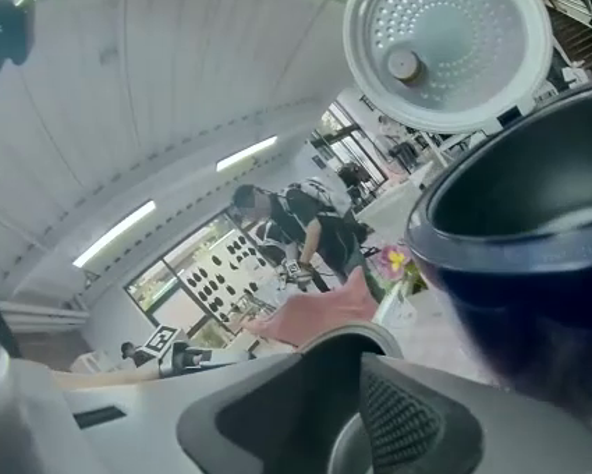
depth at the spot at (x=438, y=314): 1.0 feet
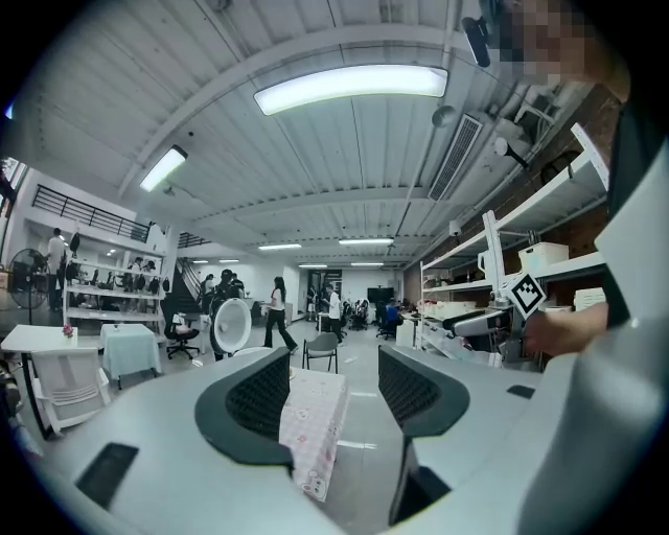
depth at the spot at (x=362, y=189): 7.4 feet
